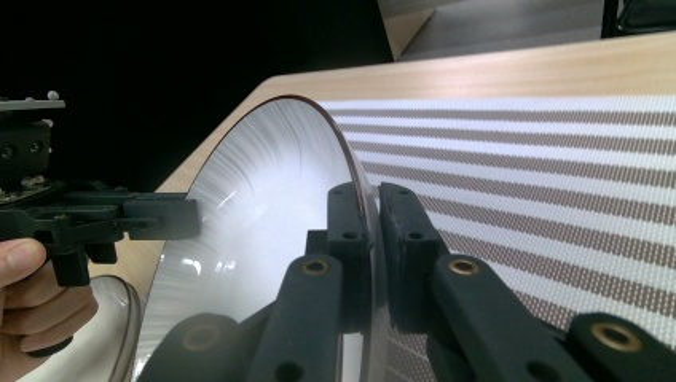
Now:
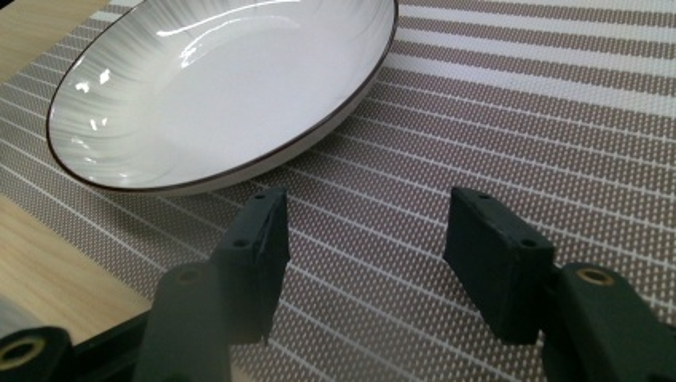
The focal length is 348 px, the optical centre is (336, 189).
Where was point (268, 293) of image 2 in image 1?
on the gripper
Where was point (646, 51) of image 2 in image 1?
out of view
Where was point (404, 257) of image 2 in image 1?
out of view
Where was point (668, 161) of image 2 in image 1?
out of view
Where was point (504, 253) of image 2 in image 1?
on the gripper
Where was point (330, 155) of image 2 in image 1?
out of view
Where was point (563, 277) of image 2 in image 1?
on the gripper
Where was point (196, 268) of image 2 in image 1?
on the gripper
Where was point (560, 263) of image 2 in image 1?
on the gripper
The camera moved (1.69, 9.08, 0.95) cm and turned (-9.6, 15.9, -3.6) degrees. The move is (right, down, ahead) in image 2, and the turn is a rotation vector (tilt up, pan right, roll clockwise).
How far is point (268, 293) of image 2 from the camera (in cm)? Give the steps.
Same point in image 1: it moves with the camera, so can't triangulate
Depth ≈ 7.7 cm
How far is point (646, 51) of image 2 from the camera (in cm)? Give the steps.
Same point in image 1: out of view, so can't triangulate
Depth ≈ 15.1 cm
